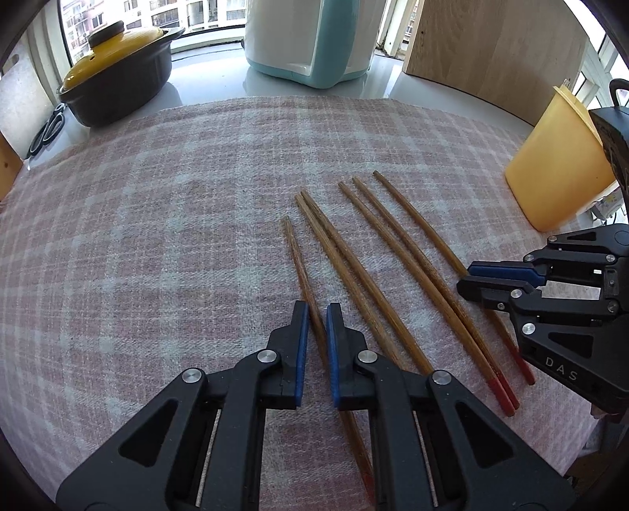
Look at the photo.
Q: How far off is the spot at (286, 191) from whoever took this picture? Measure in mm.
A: 157
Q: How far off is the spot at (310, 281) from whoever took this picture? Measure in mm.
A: 133
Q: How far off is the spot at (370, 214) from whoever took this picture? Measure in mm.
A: 154
